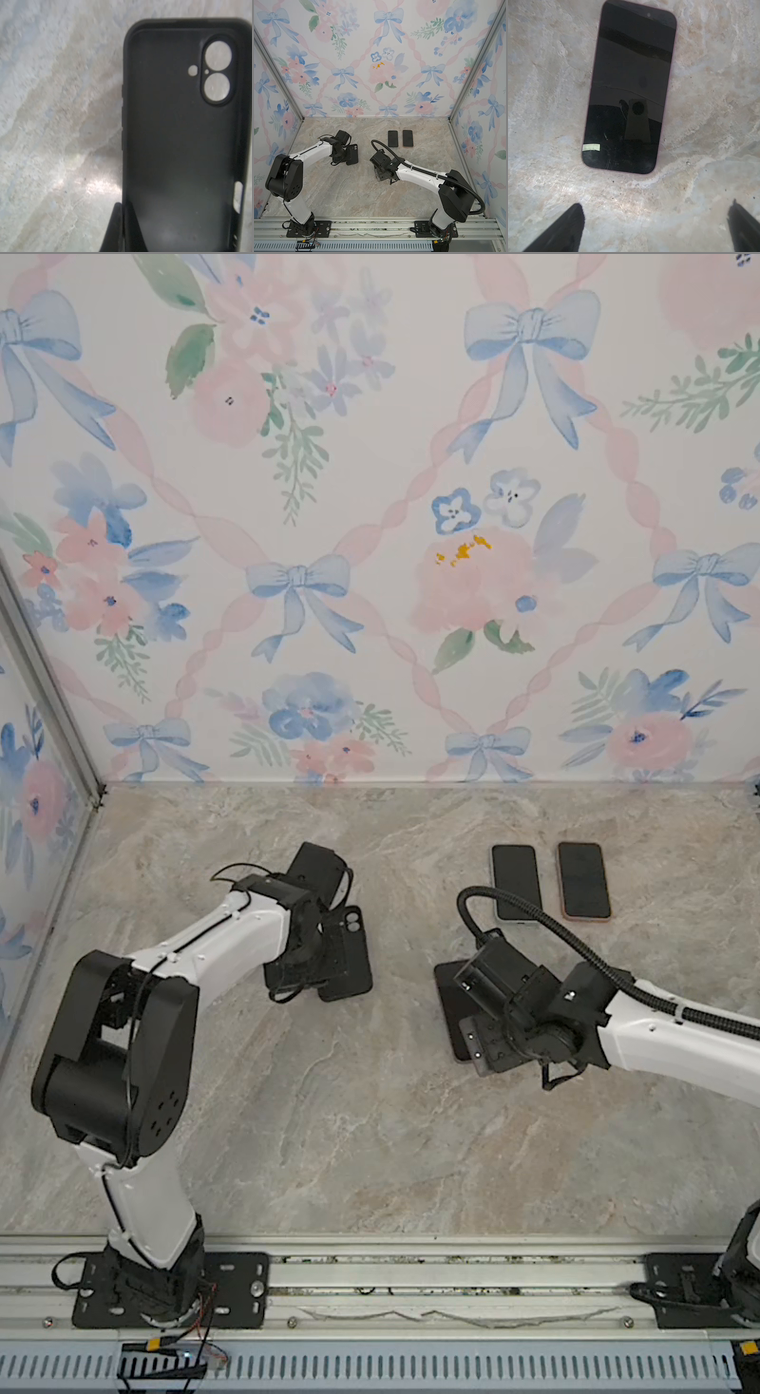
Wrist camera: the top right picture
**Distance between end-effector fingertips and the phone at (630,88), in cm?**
~11 centimeters

